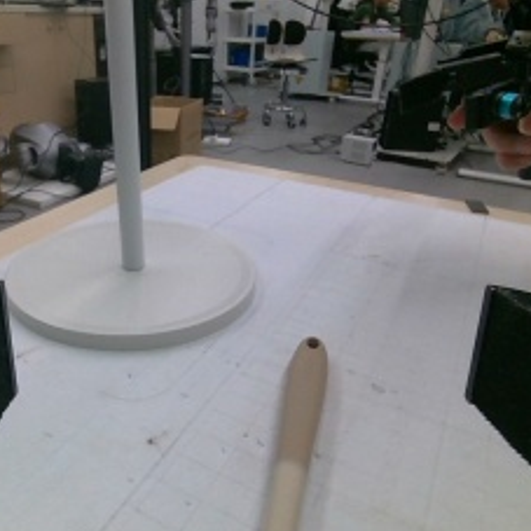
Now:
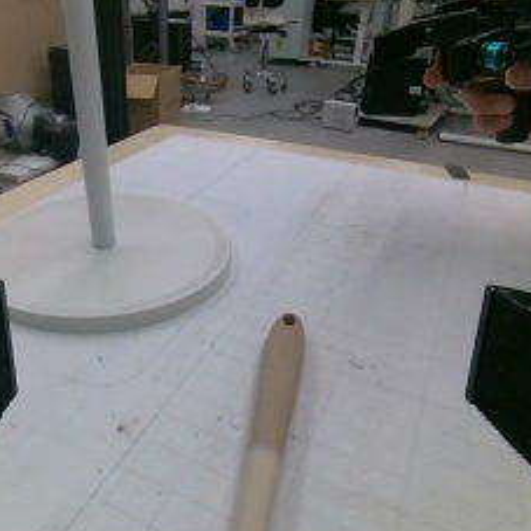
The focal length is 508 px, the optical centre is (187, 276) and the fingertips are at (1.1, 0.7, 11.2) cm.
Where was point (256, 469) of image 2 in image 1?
[282, 482]
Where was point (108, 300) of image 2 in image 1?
[137, 320]
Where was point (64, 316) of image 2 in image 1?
[95, 334]
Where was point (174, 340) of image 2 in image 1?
[201, 360]
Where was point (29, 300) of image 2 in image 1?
[61, 317]
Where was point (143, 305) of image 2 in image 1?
[171, 325]
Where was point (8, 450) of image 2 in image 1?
[43, 457]
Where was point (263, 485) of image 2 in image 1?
[288, 497]
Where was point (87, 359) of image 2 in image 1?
[118, 374]
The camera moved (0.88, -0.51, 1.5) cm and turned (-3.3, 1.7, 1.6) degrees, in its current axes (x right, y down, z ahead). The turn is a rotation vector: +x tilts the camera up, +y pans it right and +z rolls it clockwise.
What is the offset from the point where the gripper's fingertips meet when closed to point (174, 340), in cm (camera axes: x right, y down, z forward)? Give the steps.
In image 1: (201, 360)
Lens distortion: small
Without the rotation = (201, 360) rotated by (3.3, -1.7, -1.6) degrees = (188, 330)
Shift in x = 188 − 174 = 14 px
Pixels from centre = 188 − 187 = 1 px
Depth = (focal length × move right − pixels from centre × move ahead) ÷ shift = (508 × 0.88 − 1 × 1.5) ÷ 14 = (447.04 − 1.5) ÷ 14 = 445.54 ÷ 14 = 31.8 cm
Right of the camera = (x − centre x) × depth ÷ focal length = (174 − 187) × 31.8 ÷ 508 = -0.8 cm
Down from the camera = (y − centre y) × depth ÷ focal length = (340 − 276) × 31.8 ÷ 508 = 4.0 cm
Offset = (right, down, depth) − fingertips = (-0.8, 4.0, 31.8) − (1.1, 0.7, 11.2) = (-1.9, 3.3, 20.6) cm
Would closing now pinch that exact spot? no
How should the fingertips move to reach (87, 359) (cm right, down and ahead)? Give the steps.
In image 1: (118, 374)
Lens distortion: small
Without the rotation = (118, 374) rotated by (3.3, -1.7, -1.6) degrees = (106, 346)
Shift in x = 106 − 87 = 19 px
Pixels from centre = 106 − 187 = -81 px
Depth = (focal length × move right − pixels from centre × move ahead) ÷ shift = (508 × 0.88 − (-81) × 1.5) ÷ 19 = (447.04 − (-121.5)) ÷ 19 = 568.54 ÷ 19 = 29.9 cm
Right of the camera = (x − centre x) × depth ÷ focal length = (87 − 187) × 29.9 ÷ 508 = -5.9 cm
Down from the camera = (y − centre y) × depth ÷ focal length = (359 − 276) × 29.9 ÷ 508 = 4.9 cm
Offset = (right, down, depth) − fingertips = (-5.9, 4.9, 29.9) − (1.1, 0.7, 11.2) = (-7.0, 4.2, 18.7) cm
Would closing now pinch that exact spot? no
